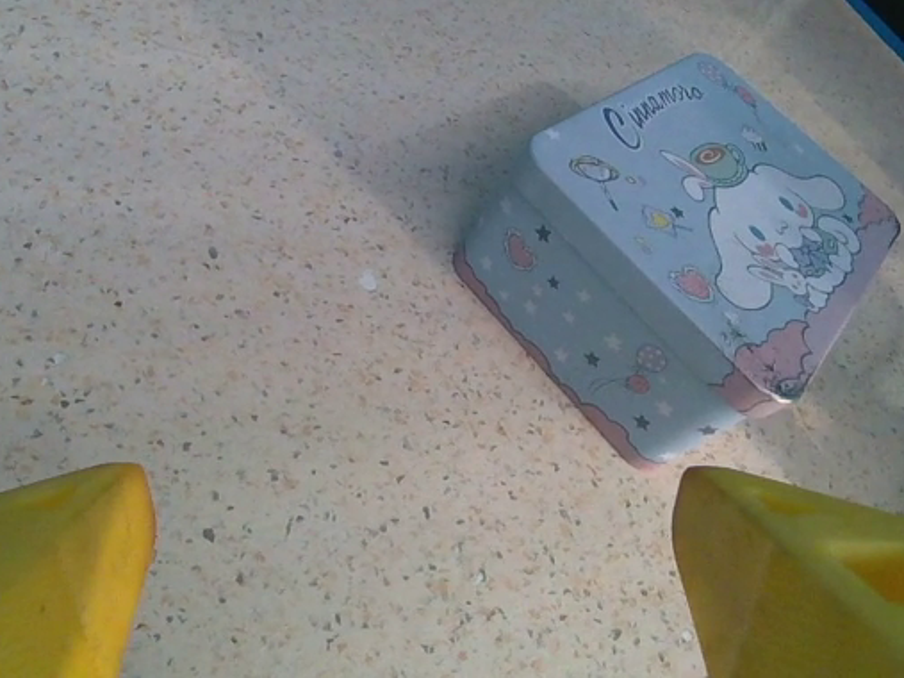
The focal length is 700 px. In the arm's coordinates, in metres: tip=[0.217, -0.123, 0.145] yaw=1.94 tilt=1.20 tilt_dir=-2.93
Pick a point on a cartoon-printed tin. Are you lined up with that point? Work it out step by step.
Cartoon-printed tin: pixel (676, 250)
Where the gripper would land if lowered straight down: (227, 664)
Offset right in the image ≈ 0.128 m
Offset up in the image ≈ 0.128 m
Image right, in the arm's axes = (cos(yaw), sin(yaw)) = (cos(1.94), sin(1.94)) = (-0.361, 0.933)
Image up, in the arm's axes = (-sin(yaw), cos(yaw)) = (-0.933, -0.361)
Move = offset right · image right + offset up · image up = 0.128 · (-0.361, 0.933) + 0.128 · (-0.933, -0.361) = (-0.166, 0.073) m
New position = tip + move = (0.217, -0.123) + (-0.166, 0.073) = (0.051, -0.050) m
Length of the move = √((-0.166)² + 0.073²) = 0.181 m
Lined up (within 0.02 m)? 0.181 ≥ 0.02, so no
